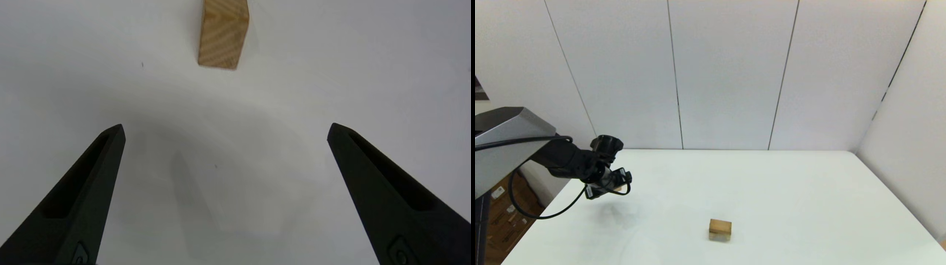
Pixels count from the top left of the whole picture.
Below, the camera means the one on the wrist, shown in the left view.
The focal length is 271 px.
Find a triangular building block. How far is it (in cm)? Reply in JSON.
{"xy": [223, 30], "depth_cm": 15.1}
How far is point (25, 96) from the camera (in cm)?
16.3
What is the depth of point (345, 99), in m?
0.184
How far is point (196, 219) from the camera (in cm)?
18.8
